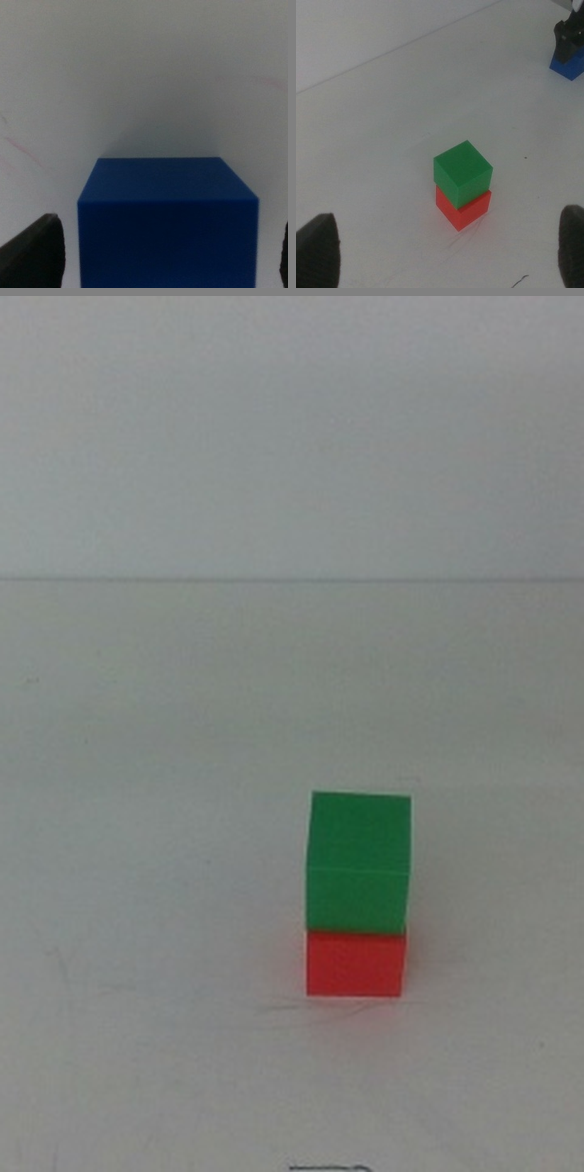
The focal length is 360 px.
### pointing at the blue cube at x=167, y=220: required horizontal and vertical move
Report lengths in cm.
0.2 centimeters to the left, 1.6 centimeters up

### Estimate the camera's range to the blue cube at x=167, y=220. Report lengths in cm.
10.2 centimeters

